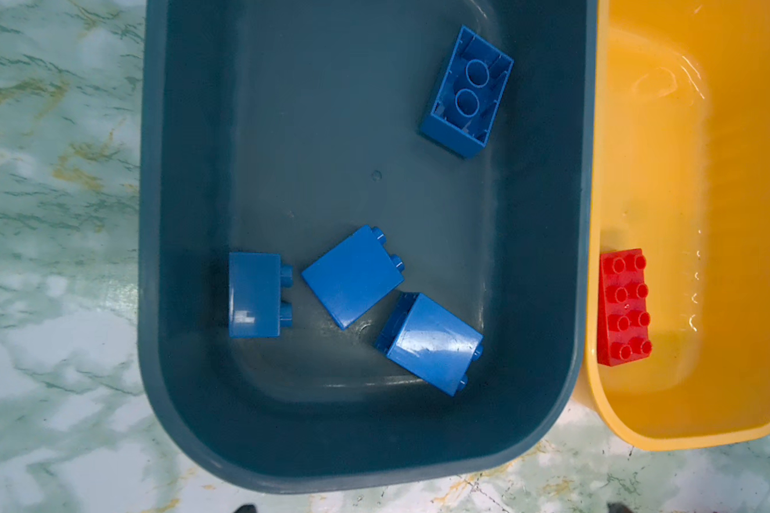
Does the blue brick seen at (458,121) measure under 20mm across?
Nope.
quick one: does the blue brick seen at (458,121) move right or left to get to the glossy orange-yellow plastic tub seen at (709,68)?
Right.
